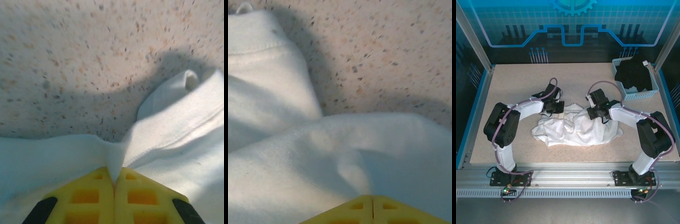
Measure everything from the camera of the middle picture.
Q: How do I get my jaws over to the t-shirt @ column 274, row 173? Need all three directions. I need it in centimetres. Digits only. Count right and down and forward as positive.
A: (-4.2, -1.3, 0.6)
